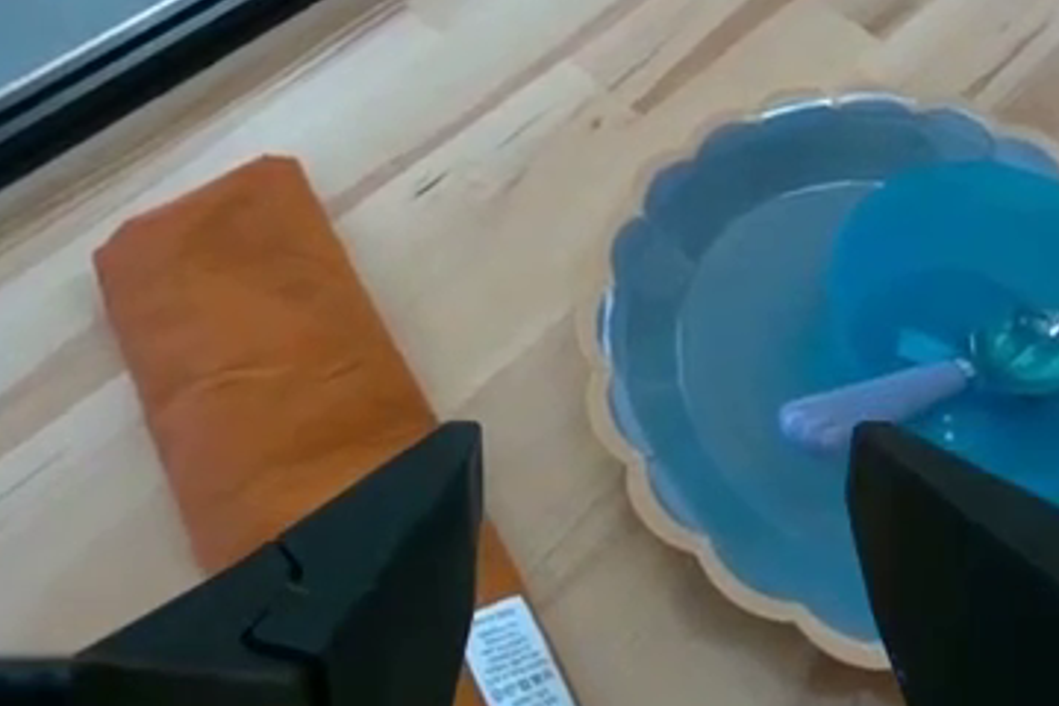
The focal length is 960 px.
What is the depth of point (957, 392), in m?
0.327
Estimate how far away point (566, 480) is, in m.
0.312
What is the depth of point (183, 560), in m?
0.289
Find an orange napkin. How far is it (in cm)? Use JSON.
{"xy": [280, 395], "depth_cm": 29.5}
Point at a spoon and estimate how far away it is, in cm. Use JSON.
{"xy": [1025, 357], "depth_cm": 32.4}
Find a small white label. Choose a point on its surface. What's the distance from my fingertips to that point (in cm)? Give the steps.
Where the fingertips would meet: pixel (686, 474), depth ~ 11.0 cm
Small white label: pixel (510, 654), depth ~ 26.0 cm
Forward = object depth - fingertip depth = 26.0 - 11.0 = 15.0 cm
Right of the fingertips ~ -3.4 cm
Down from the fingertips ~ 7.6 cm
Distance = sqrt(forward**2 + right**2 + down**2) = sqrt(15.0**2 + (-3.4)**2 + 7.6**2) = 17.2 cm
